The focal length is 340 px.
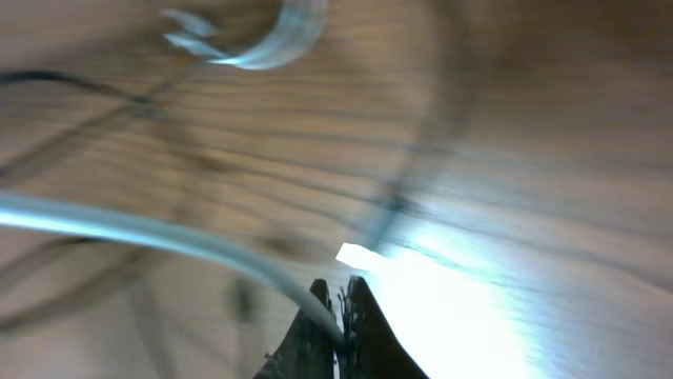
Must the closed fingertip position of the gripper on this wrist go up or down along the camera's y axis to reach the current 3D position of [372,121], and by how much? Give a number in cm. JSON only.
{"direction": "up", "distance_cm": 6.7}

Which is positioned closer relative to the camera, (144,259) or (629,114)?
(629,114)

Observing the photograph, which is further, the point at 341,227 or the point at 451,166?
the point at 341,227

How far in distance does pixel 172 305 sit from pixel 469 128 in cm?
25.9

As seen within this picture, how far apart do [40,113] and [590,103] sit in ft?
1.33

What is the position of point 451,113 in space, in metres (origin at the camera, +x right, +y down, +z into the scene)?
(0.052, -0.033, 0.149)

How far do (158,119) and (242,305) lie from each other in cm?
14.2

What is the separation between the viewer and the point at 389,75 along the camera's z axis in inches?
6.19

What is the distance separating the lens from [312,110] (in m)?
0.18

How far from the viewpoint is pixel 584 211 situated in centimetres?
13.4

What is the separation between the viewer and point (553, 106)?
13.1cm

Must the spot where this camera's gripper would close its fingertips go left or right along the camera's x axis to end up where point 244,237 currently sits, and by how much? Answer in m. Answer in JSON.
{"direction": "left", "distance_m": 0.058}

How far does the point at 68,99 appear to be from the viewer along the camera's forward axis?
0.28 meters

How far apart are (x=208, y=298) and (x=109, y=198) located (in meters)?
0.12

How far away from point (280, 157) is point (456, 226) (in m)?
0.10

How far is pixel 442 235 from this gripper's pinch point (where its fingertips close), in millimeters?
86

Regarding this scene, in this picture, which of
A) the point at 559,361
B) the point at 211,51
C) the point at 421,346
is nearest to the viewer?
the point at 559,361

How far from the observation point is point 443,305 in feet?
0.56

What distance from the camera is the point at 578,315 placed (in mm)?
143

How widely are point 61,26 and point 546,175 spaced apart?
1.130ft

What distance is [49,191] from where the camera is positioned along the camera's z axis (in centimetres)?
32.8

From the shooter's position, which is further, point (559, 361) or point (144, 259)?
point (144, 259)

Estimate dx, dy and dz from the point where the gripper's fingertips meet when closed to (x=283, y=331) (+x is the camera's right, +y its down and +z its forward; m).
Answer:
(-0.033, 0.060, 0.130)

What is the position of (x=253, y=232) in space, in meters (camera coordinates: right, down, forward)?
(-0.051, 0.028, 0.217)

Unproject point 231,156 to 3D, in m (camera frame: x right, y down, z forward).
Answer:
(-0.063, -0.020, 0.212)

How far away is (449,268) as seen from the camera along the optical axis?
0.540ft

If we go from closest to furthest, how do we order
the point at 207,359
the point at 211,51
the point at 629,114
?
the point at 629,114 → the point at 211,51 → the point at 207,359
